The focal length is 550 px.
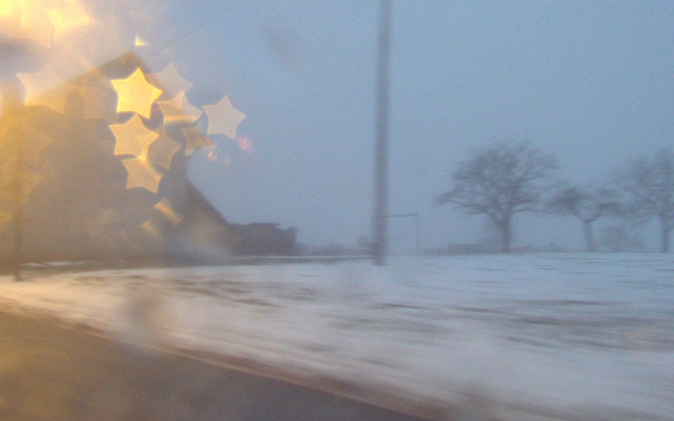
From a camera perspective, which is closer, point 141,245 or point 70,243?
point 70,243

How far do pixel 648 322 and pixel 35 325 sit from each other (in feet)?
32.8

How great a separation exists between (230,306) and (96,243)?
21.9 metres

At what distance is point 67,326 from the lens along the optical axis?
392 inches

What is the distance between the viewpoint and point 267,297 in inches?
407

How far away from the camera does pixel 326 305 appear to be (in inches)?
367

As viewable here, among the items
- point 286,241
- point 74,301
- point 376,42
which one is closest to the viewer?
point 376,42

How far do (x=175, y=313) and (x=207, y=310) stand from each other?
1.90 ft

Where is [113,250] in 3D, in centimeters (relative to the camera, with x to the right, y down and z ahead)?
(-1154, 206, 2982)

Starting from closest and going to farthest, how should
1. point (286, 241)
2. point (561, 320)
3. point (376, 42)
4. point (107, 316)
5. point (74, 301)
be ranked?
1. point (376, 42)
2. point (561, 320)
3. point (107, 316)
4. point (74, 301)
5. point (286, 241)

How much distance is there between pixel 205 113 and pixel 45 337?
8499 millimetres

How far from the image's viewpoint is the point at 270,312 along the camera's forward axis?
356 inches

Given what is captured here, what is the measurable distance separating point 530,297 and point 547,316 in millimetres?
1902

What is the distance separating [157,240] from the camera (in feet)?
104

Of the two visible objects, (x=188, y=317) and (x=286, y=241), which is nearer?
(x=188, y=317)

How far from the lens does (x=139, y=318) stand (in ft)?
32.2

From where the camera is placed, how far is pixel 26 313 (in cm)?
1170

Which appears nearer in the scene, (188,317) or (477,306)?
(477,306)

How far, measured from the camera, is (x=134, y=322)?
9629 millimetres

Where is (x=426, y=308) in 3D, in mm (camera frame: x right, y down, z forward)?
(1379, 1473, 8372)

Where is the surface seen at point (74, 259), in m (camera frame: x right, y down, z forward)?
(-12.82, 2.37, 28.47)

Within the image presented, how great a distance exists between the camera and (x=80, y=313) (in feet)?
35.7

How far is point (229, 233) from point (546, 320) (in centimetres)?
3325
